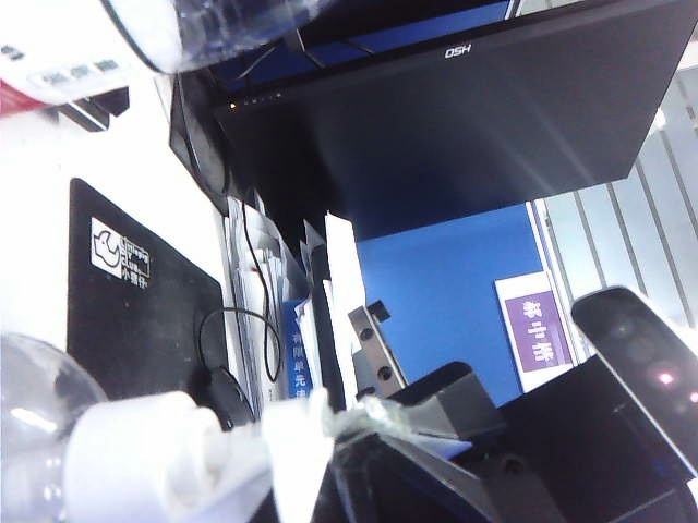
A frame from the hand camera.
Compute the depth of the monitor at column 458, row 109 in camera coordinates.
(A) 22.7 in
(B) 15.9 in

(A)

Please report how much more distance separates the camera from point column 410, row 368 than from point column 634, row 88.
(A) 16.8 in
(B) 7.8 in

(B)

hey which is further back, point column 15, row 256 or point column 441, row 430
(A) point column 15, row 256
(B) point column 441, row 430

(A)

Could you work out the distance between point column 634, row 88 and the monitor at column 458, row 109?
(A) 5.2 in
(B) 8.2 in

(B)

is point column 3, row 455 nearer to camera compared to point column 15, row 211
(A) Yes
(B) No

(A)

